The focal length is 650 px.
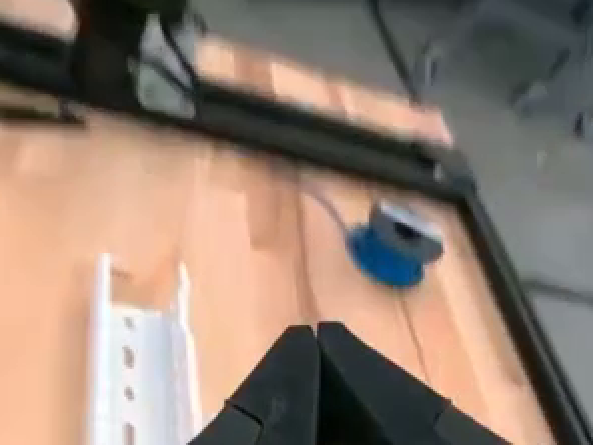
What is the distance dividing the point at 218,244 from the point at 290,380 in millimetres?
402

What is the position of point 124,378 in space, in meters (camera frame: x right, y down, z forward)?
(-0.099, 0.090, 0.366)

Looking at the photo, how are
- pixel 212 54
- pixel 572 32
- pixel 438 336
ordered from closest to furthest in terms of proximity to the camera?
1. pixel 438 336
2. pixel 212 54
3. pixel 572 32

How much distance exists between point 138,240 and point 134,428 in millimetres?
144

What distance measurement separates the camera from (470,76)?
3.21 meters

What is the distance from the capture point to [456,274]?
57.9 cm

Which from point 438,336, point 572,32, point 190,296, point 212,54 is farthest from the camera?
point 572,32

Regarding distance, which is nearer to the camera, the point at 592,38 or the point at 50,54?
the point at 50,54

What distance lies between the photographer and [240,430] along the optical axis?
0.220 feet

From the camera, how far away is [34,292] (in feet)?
1.25

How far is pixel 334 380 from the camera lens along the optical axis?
85 mm

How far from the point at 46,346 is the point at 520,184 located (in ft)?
8.22

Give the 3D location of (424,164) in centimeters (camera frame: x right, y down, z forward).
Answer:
(12.8, -5.8, 66.8)

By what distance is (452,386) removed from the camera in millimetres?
480

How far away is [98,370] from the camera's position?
1.192 ft

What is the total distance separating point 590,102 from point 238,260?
3.53 metres

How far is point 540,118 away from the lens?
125.61 inches

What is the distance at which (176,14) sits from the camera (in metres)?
0.50

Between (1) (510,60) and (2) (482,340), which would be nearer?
(2) (482,340)

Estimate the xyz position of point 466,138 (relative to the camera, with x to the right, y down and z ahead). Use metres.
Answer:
(0.693, -0.344, 2.729)

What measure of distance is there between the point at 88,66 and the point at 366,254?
0.885 feet

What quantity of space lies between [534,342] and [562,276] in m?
1.90

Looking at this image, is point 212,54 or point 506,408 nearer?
point 506,408
